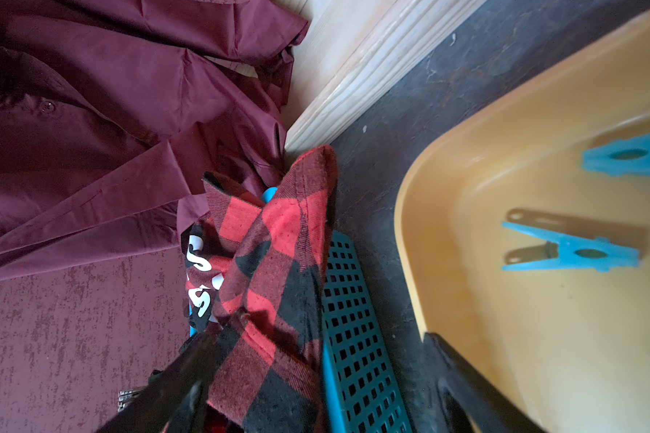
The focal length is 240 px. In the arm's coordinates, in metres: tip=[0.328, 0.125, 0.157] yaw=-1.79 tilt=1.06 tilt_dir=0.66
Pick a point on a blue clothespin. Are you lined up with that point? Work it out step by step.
Blue clothespin: pixel (582, 253)
Where the gripper would land, going straight down: (435, 313)
Gap right in the picture ≈ 0.058 m
Gap up in the picture ≈ 0.033 m
Picture right, in the arm's axes = (cos(yaw), sin(yaw)) = (cos(-1.79), sin(-1.79)) = (-0.217, -0.976)
Picture up, in the arm's axes = (-sin(yaw), cos(yaw)) = (0.976, -0.217)
Move = gap right × picture right + gap up × picture up = 0.058 × (-0.217, -0.976) + 0.033 × (0.976, -0.217) = (0.020, -0.064) m
Target = tip + move = (0.328, 0.125) + (0.020, -0.064) = (0.348, 0.061) m
Length of the move = √(0.020² + (-0.064)²) = 0.067 m
Lined up (within 0.02 m)? 0.067 ≥ 0.02, so no
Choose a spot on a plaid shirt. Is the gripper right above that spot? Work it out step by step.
Plaid shirt: pixel (258, 253)
Where the gripper would land, going straight down: (435, 313)
Gap right in the picture ≈ -0.098 m
Gap up in the picture ≈ 0.031 m
Picture right, in the arm's axes = (cos(yaw), sin(yaw)) = (cos(-1.79), sin(-1.79)) = (-0.217, -0.976)
Picture up, in the arm's axes = (-sin(yaw), cos(yaw)) = (0.976, -0.217)
Move = gap right × picture right + gap up × picture up = -0.098 × (-0.217, -0.976) + 0.031 × (0.976, -0.217) = (0.052, 0.089) m
Target = tip + move = (0.328, 0.125) + (0.052, 0.089) = (0.380, 0.214) m
Length of the move = √(0.052² + 0.089²) = 0.103 m
Lined up (within 0.02 m)? 0.103 ≥ 0.02, so no
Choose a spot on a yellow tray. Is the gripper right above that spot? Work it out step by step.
Yellow tray: pixel (563, 335)
Where the gripper would land, going straight down: (435, 313)
Gap right in the picture ≈ 0.046 m
Gap up in the picture ≈ -0.010 m
Picture right, in the arm's axes = (cos(yaw), sin(yaw)) = (cos(-1.79), sin(-1.79)) = (-0.217, -0.976)
Picture up, in the arm's axes = (-sin(yaw), cos(yaw)) = (0.976, -0.217)
Move = gap right × picture right + gap up × picture up = 0.046 × (-0.217, -0.976) + (-0.010) × (0.976, -0.217) = (-0.020, -0.043) m
Target = tip + move = (0.328, 0.125) + (-0.020, -0.043) = (0.308, 0.082) m
Length of the move = √((-0.020)² + (-0.043)²) = 0.047 m
Lined up (within 0.02 m)? 0.047 ≥ 0.02, so no
